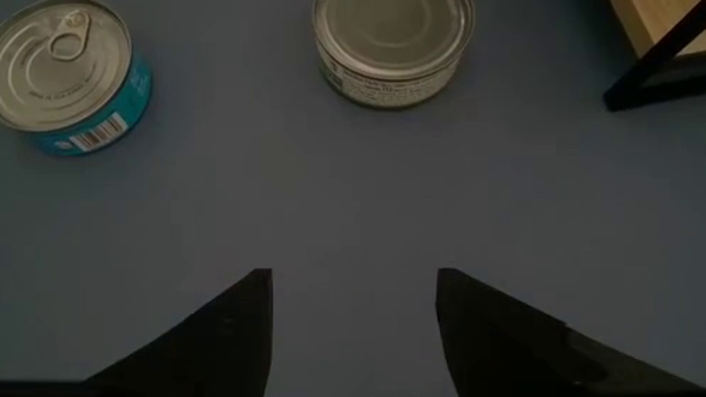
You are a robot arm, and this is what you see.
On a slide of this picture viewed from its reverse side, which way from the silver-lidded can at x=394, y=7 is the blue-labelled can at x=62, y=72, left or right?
right
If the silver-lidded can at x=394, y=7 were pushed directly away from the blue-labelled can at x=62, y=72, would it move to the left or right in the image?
right
